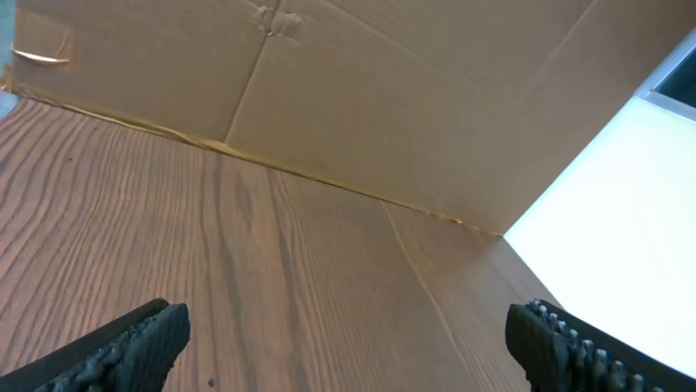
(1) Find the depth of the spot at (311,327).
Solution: About 318 mm
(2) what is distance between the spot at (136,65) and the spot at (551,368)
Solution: About 449 mm
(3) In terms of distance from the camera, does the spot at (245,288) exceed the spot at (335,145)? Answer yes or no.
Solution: No
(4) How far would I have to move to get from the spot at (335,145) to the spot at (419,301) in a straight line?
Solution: About 242 mm
